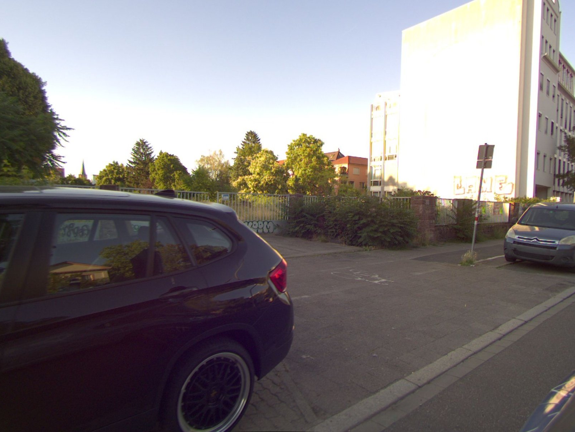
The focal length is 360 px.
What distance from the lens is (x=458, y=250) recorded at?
11910 millimetres

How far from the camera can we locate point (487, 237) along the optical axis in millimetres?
16739

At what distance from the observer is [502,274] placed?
820cm

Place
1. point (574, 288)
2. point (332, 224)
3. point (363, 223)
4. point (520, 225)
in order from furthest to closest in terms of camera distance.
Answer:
point (332, 224)
point (363, 223)
point (520, 225)
point (574, 288)

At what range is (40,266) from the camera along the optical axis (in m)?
2.87

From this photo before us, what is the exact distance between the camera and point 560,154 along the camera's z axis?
43.9 metres

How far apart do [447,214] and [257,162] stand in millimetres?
57550

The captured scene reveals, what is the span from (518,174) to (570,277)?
29.5 metres

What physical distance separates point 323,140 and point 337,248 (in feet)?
172

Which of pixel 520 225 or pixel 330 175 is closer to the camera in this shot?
pixel 520 225

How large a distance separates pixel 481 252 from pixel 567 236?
2487 millimetres

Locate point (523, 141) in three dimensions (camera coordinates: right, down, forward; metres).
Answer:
(22.24, -6.73, 34.22)

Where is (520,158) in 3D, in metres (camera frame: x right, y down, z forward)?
(21.74, -5.19, 33.88)

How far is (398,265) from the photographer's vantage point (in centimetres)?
892

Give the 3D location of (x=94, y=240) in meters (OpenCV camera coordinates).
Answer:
(-1.71, 0.21, 3.11)

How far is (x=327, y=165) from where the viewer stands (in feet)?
196

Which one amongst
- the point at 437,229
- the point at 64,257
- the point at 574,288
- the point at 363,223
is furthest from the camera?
the point at 437,229

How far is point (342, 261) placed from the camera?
9.01 metres

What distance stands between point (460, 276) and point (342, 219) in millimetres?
5211

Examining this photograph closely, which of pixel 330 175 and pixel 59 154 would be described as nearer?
pixel 59 154

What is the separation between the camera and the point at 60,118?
13397 millimetres

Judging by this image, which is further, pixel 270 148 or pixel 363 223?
pixel 270 148

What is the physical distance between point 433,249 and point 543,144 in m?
31.4
